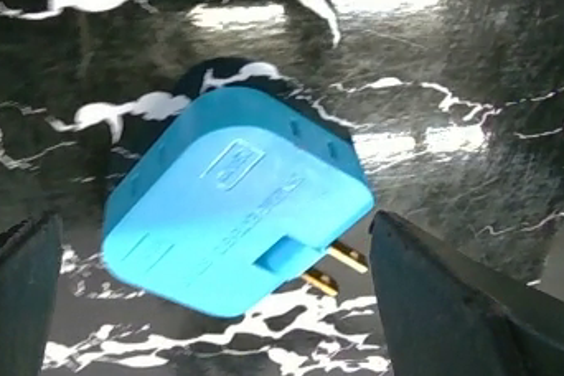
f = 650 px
### Does the direction the gripper faces take it within 0.019m of the blue plug located at 246,188? Answer in JSON.
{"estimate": true}

